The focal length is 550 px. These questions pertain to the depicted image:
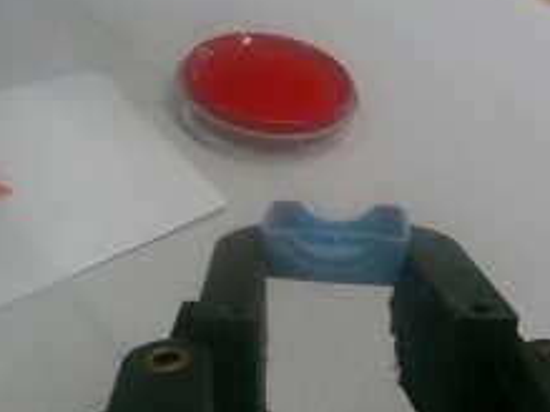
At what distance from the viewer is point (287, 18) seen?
12.63 inches

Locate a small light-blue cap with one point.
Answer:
(335, 242)

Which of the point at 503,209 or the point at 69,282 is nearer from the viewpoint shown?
the point at 69,282

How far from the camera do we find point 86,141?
216 mm

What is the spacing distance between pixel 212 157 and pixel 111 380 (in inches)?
4.02

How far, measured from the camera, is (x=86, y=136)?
0.219m

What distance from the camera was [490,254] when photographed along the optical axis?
0.202m

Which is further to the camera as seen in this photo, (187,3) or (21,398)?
(187,3)

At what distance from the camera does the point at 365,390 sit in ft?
0.506

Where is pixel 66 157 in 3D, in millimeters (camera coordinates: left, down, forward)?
(79, -18, 208)

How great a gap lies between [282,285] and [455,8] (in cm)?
27.1

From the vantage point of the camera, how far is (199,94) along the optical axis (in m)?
0.227

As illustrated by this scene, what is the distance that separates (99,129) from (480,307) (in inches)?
7.34

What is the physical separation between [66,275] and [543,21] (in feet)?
1.151

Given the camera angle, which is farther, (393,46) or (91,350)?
(393,46)

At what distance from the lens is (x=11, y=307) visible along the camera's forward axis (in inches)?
6.22

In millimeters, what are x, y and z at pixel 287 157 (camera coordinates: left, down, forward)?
(-5, -20, 227)

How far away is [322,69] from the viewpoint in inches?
10.06
